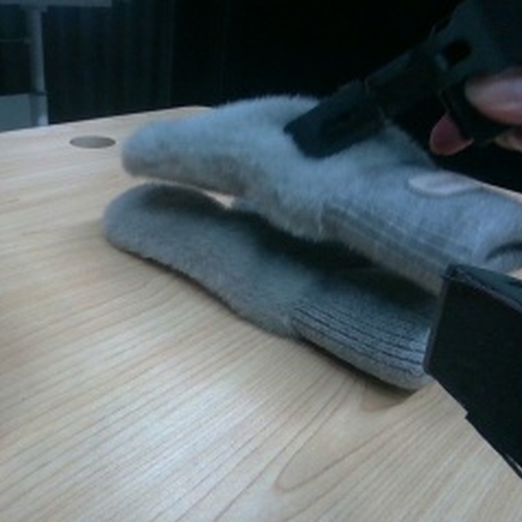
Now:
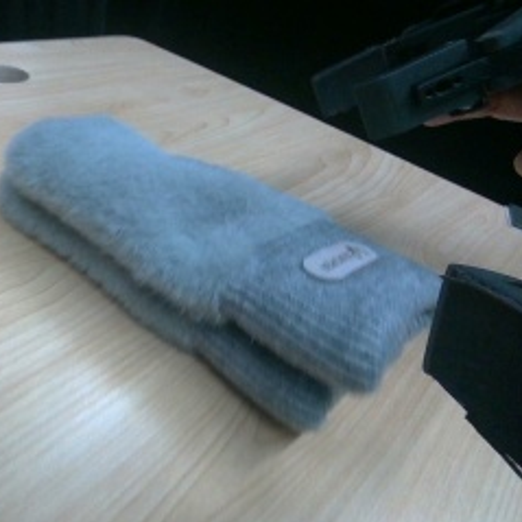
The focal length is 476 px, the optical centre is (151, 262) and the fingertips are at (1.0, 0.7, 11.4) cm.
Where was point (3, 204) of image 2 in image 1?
[110, 230]
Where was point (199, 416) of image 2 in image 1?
[305, 388]
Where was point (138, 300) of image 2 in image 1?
[237, 291]
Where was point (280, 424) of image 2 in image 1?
[389, 386]
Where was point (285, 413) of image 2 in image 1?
[391, 376]
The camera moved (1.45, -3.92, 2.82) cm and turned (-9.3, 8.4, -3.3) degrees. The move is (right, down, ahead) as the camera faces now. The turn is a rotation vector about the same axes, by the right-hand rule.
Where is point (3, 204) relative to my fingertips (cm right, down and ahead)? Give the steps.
In image 1: (110, 230)
Lens distortion: small
With the camera's turn undone = (110, 230) rotated by (9.3, -8.4, 3.3) degrees = (41, 144)
Parallax in y = 144 - 204 = -60 px
Pixels from centre = 144 - 262 = -118 px
Depth = (focal length * move down - pixels from centre * move ahead) / parallax = (476 * (-3.92) - (-118) * 2.82) / (-60) = (-1865.92 - (-332.76)) / (-60) = -1533.16 / (-60) = 25.6 cm
Right of the camera = (x - centre x) * depth / focal length = (3 - 151) * 25.6 / 476 = -8.0 cm
Down from the camera = (y - centre y) * depth / focal length = (204 - 262) * 25.6 / 476 = -3.1 cm
From the fingertips = (right, down, depth) - fingertips = (-8.0, -3.1, 25.6) - (1.0, 0.7, 11.4) = (-9.0, -3.8, 14.2) cm
Between the fingers? no
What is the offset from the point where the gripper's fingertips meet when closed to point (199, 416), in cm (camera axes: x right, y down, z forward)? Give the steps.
In image 1: (305, 388)
Lens distortion: small
With the camera's turn undone = (305, 388) rotated by (9.3, -8.4, 3.3) degrees = (223, 311)
Parallax in y = 311 - 416 = -105 px
Pixels from centre = 311 - 262 = 49 px
Depth = (focal length * move down - pixels from centre * move ahead) / parallax = (476 * (-3.92) - 49 * 2.82) / (-105) = (-1865.92 - 138.18) / (-105) = -2004.1 / (-105) = 19.1 cm
Right of the camera = (x - centre x) * depth / focal length = (199 - 151) * 19.1 / 476 = 1.9 cm
Down from the camera = (y - centre y) * depth / focal length = (416 - 262) * 19.1 / 476 = 6.2 cm
From the fingertips = (right, down, depth) - fingertips = (1.9, 6.2, 19.1) - (1.0, 0.7, 11.4) = (0.9, 5.5, 7.7) cm
Between the fingers? no
